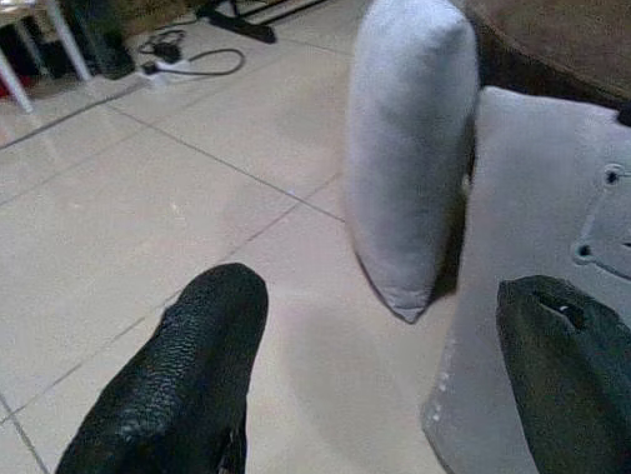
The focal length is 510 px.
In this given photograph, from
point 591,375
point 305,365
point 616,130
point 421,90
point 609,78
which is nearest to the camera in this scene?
point 591,375

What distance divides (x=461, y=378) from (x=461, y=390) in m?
0.01

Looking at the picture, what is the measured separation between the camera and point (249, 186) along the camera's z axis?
103.2 cm

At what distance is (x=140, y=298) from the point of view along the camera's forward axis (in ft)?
2.82

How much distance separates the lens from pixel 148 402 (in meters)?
0.06

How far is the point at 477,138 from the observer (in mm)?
475

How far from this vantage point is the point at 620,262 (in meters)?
0.33

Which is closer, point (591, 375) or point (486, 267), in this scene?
point (591, 375)

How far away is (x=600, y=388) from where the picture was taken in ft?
0.21

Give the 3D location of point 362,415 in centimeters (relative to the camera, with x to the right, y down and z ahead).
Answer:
(6.2, 23.1, 64.8)

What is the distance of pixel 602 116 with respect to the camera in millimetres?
354

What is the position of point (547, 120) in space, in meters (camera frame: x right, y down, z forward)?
(0.183, -0.091, 0.393)

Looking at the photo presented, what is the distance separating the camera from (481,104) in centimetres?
48.1

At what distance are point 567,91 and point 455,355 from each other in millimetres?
273

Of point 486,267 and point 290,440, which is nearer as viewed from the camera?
point 486,267

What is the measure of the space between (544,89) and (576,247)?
0.681 feet

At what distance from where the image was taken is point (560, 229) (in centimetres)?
36.9

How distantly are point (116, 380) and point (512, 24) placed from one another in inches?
22.19

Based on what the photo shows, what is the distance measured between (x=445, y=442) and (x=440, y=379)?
0.258 feet

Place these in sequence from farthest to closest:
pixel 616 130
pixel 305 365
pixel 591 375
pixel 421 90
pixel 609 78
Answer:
pixel 305 365, pixel 421 90, pixel 609 78, pixel 616 130, pixel 591 375

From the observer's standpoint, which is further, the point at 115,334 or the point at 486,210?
the point at 115,334

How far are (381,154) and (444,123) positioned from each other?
0.09 metres

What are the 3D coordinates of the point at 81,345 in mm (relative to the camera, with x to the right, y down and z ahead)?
(-365, 171, 808)
